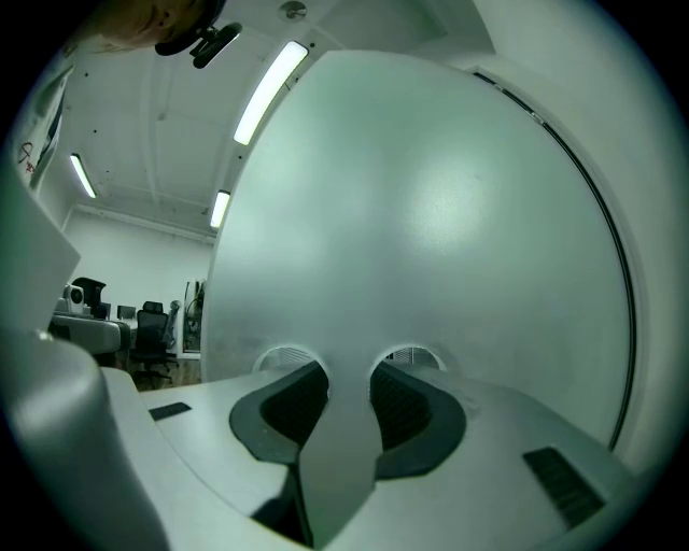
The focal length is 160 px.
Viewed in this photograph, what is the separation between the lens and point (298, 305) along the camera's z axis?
0.328 ft

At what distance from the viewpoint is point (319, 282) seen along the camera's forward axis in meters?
0.101

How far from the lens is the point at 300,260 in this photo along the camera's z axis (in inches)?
4.07

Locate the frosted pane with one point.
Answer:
(431,214)
